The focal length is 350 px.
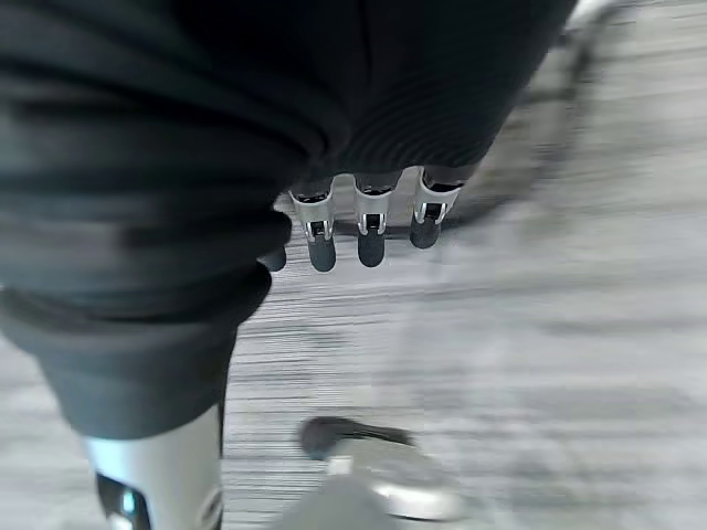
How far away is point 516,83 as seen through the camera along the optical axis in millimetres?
75

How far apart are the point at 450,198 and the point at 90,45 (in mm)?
174

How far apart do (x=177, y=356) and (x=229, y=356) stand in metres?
0.02

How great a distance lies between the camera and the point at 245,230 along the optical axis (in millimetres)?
59

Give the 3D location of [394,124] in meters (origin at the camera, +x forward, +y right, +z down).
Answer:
(0.074, 0.012, -0.033)

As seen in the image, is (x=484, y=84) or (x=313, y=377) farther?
(x=313, y=377)

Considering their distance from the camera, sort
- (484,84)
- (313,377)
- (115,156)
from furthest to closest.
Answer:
1. (313,377)
2. (484,84)
3. (115,156)

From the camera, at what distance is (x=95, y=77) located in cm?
4.4

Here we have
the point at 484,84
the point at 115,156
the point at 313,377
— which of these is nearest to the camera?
the point at 115,156

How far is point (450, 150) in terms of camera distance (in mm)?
94

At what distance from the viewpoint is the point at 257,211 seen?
0.197 feet

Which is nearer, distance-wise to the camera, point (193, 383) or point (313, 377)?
point (193, 383)

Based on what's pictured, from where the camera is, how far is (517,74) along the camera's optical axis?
2.81 inches

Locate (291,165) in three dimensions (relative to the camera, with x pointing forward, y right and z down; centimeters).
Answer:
(6.4, -0.8, -2.2)

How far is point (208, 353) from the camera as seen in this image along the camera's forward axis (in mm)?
60

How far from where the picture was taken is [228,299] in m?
0.06

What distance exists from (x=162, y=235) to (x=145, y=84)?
0.02 meters

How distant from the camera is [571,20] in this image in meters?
0.23

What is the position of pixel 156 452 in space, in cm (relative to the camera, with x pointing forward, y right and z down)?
(6.3, -3.2, 3.0)

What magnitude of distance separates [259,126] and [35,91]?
28 mm

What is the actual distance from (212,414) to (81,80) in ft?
0.19

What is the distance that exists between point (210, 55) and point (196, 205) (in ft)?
0.07
